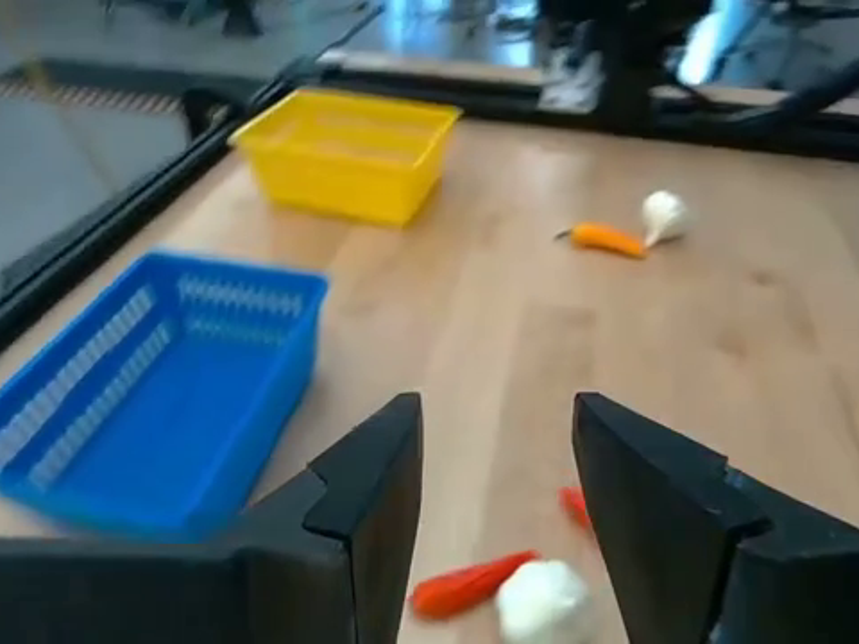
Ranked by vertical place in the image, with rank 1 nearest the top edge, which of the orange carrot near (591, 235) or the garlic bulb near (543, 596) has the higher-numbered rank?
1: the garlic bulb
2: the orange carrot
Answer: 1
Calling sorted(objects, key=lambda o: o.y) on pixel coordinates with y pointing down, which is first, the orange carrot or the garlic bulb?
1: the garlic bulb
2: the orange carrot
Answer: 2
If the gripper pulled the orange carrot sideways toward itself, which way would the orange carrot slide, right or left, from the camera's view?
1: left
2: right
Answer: 1
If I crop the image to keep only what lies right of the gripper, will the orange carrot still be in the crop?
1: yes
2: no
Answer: 1
